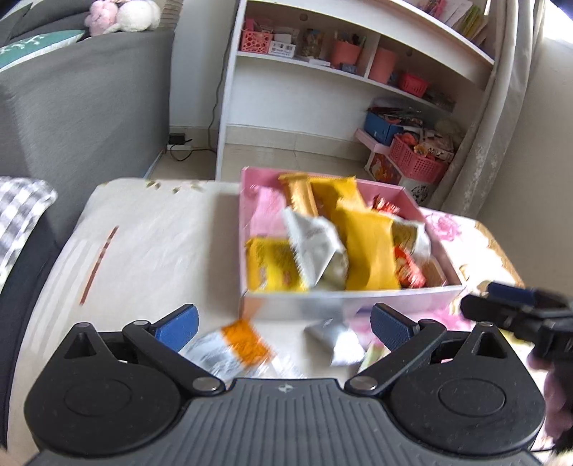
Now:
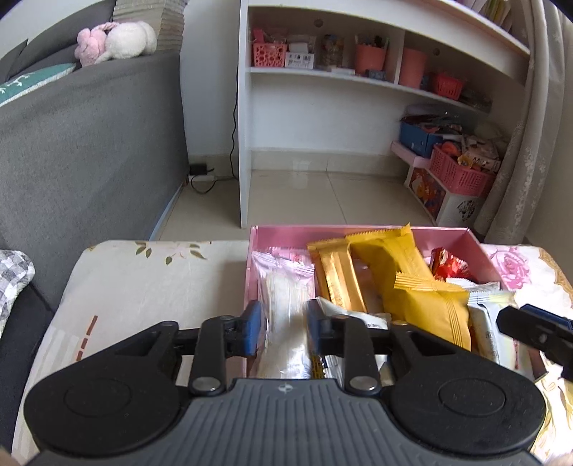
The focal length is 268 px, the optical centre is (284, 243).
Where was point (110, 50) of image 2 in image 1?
[120, 22]
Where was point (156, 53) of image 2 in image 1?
[156, 30]
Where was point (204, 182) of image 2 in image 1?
[182, 151]
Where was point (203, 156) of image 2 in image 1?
[183, 128]
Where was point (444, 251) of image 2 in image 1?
[382, 198]
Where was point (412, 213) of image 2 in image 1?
hidden
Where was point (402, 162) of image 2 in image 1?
[364, 147]
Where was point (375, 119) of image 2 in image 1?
[343, 107]
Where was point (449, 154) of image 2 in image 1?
[407, 143]
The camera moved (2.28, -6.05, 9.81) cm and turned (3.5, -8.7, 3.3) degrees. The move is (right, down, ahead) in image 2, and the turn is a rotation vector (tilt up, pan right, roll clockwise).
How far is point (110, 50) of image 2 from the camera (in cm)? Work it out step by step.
Same point in image 1: (120, 22)
Lens distortion: too large to triangulate
Depth ≈ 39.8 cm
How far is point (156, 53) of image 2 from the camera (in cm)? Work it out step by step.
Same point in image 1: (156, 30)
Lens distortion: too large to triangulate
Depth ≈ 53.7 cm
